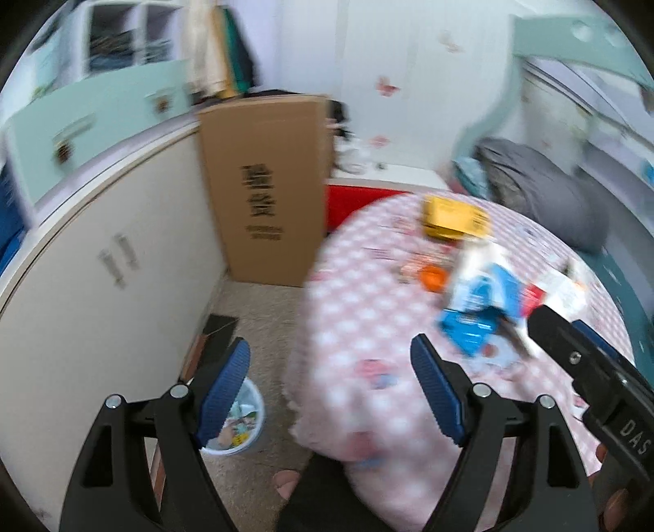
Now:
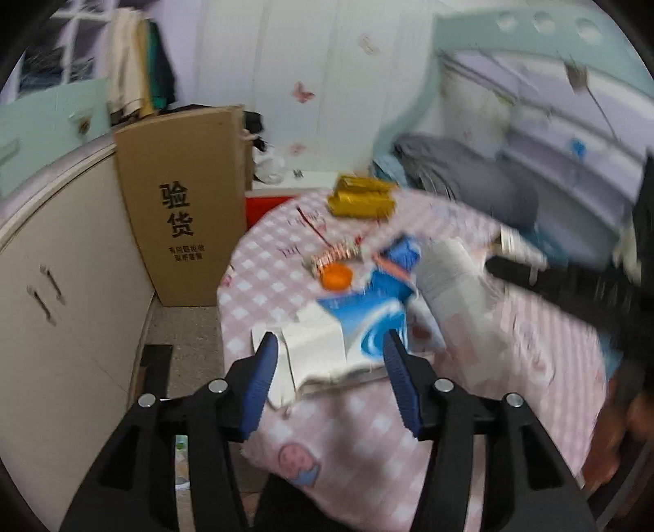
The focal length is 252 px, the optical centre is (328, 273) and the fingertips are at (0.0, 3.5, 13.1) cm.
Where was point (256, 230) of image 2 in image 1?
[349, 229]
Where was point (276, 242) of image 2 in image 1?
[367, 243]
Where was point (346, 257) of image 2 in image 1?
[433, 266]
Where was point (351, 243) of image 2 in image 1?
[438, 253]
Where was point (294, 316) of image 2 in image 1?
[382, 318]
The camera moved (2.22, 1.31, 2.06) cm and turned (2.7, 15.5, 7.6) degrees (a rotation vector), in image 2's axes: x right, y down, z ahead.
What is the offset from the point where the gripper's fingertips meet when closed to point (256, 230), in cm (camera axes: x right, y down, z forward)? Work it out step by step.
Same point in image 1: (349, 229)
Lens distortion: too large to triangulate
Depth ≈ 31.3 cm
Right of the camera ≈ -9.3 cm
Down from the camera ≈ -5.5 cm
Offset = (right, down, depth) − fingertips = (-9.3, -5.5, 31.3) − (0.0, 3.5, 13.1) = (-9.3, -9.0, 18.2) cm
Is that point where the fingertips would close? no
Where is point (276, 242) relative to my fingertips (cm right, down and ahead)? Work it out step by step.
Same point in image 1: (367, 243)
Lens distortion: too large to triangulate
Depth ≈ 29.7 cm
Right of the camera ≈ -6.4 cm
Down from the camera ≈ -3.7 cm
Offset = (right, down, depth) − fingertips = (-6.4, -3.7, 29.7) − (0.0, 3.5, 13.1) = (-6.4, -7.2, 16.6) cm
Is that point where the fingertips would close? no
